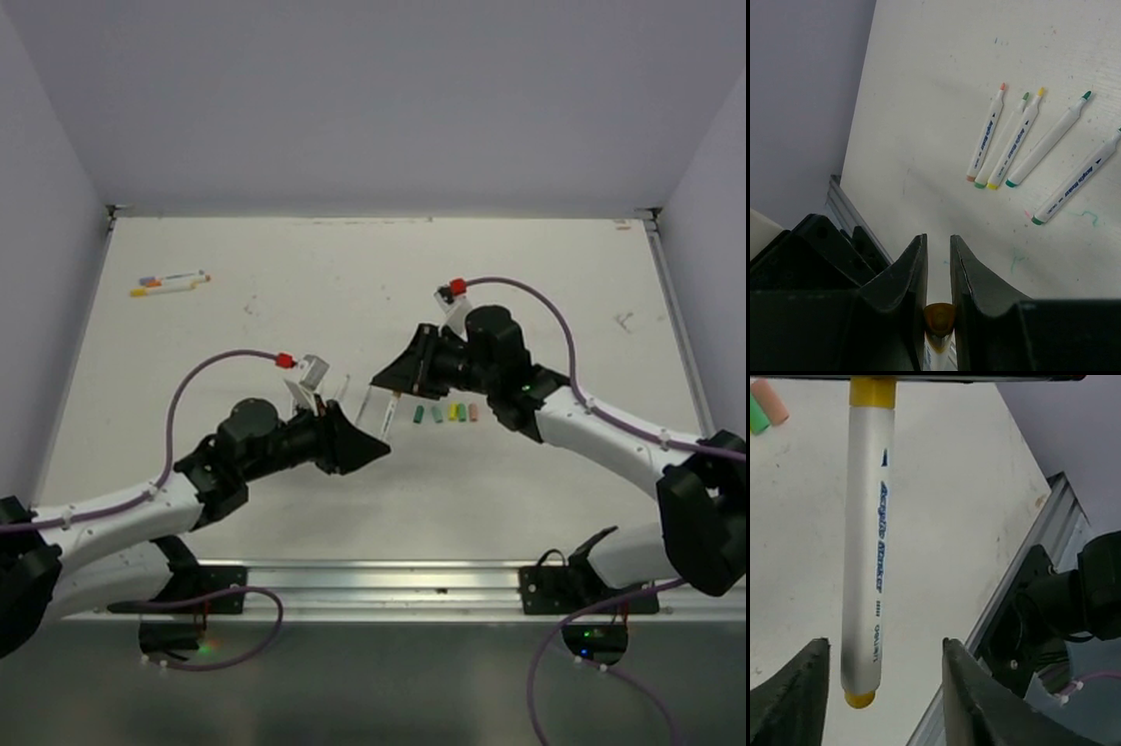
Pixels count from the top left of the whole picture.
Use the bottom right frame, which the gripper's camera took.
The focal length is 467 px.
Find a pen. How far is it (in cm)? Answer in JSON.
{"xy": [863, 541], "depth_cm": 13.1}
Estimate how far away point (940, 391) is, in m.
0.510
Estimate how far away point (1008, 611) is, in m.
0.461
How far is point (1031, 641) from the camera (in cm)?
46.1
